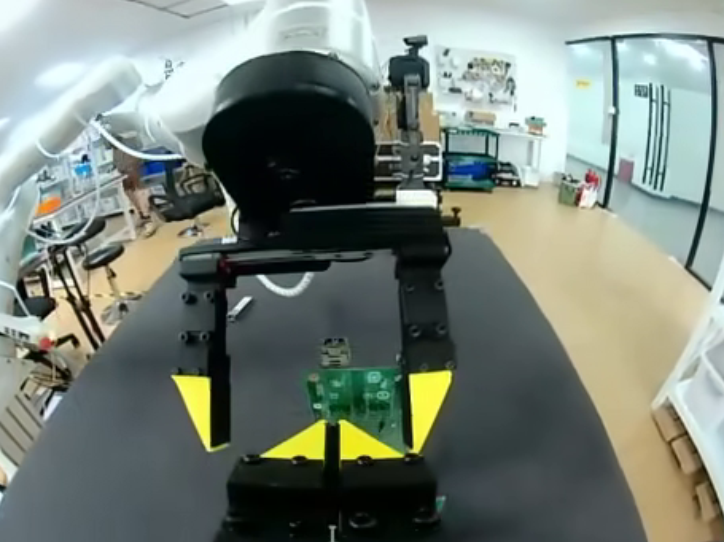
Can you estimate how far the green card seen at column 362, row 390 is from the spot at column 505, row 355? (in metres) No need to be exact. Answer: 0.26m.
Which sits in front relative to the camera, the spot at column 513, row 123 or the spot at column 508, row 247? Answer: The spot at column 508, row 247.
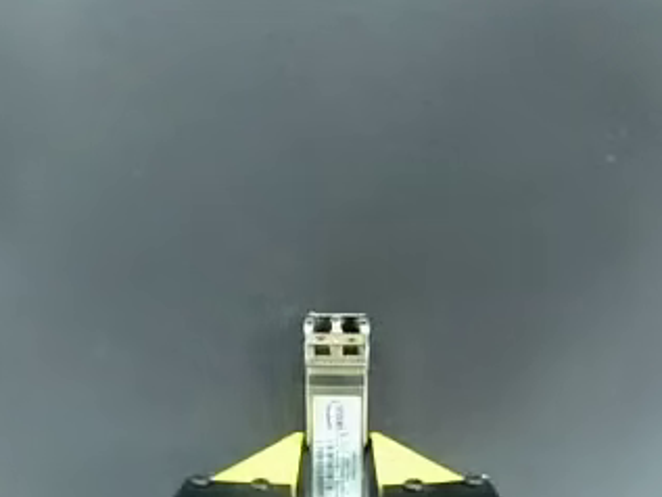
Can you estimate how far the spot at column 566, row 420 is from the optical module seen at column 335, row 385? (in metres) No need to be exact. Answer: 0.06m.
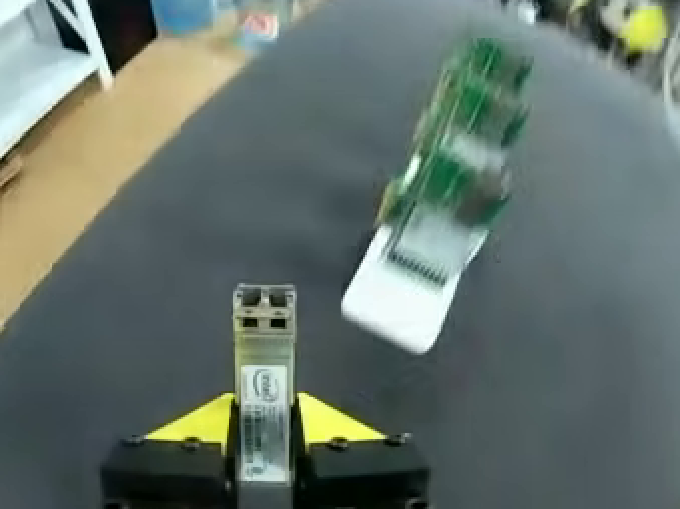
Can you estimate how far the spot at column 109, row 411 is from the spot at column 167, row 507? (in metres) No need to be exact. Answer: 0.24m.
